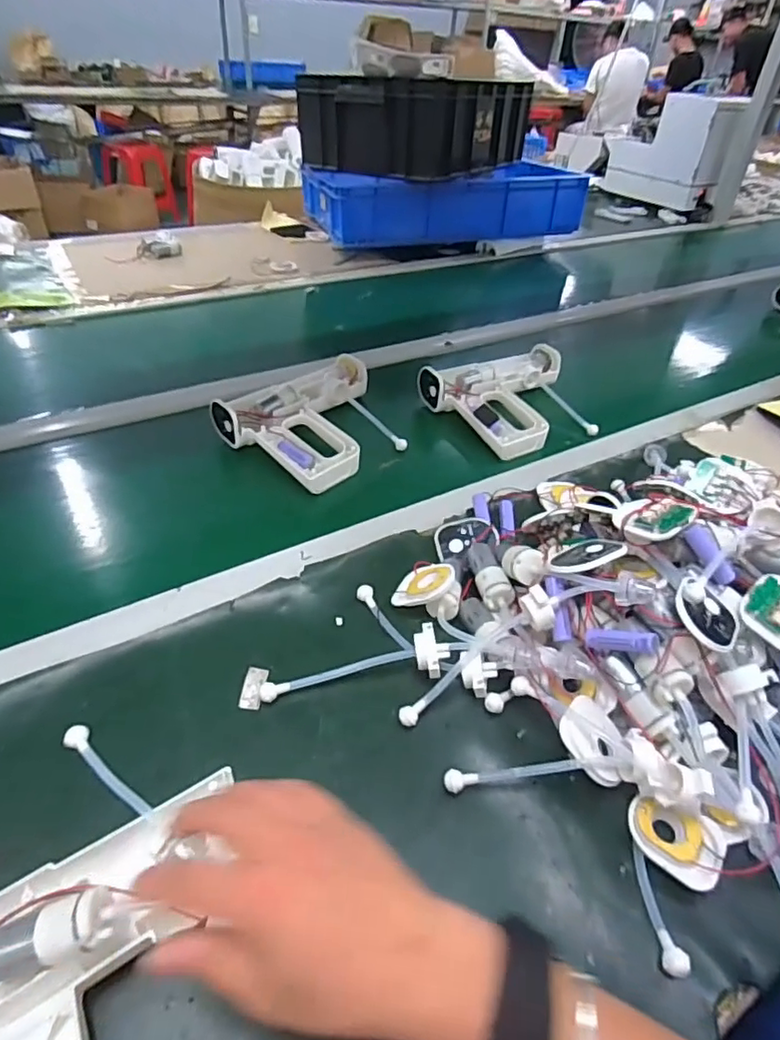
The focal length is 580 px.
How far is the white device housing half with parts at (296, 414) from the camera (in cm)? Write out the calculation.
Opposite edges: (223, 441), (366, 366)
Real size ≈ 19.6 cm
Size in the image = √((366 - 223)² + (441 - 366)²) = 161 px
Distance = focal length · real size / size in the image = 580 · 19.6 / 161 = 70.6 cm
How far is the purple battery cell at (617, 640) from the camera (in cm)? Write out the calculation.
Opposite edges: (584, 640), (660, 642)
Real size ≈ 5.3 cm
Size in the image = √((660 - 584)² + (642 - 640)²) = 76 px
Distance = focal length · real size / size in the image = 580 · 5.3 / 76 = 40.4 cm
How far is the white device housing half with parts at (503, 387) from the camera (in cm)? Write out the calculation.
Opposite edges: (418, 373), (598, 432)
Real size ≈ 25.1 cm
Size in the image = √((598 - 418)² + (432 - 373)²) = 189 px
Distance = focal length · real size / size in the image = 580 · 25.1 / 189 = 77.0 cm
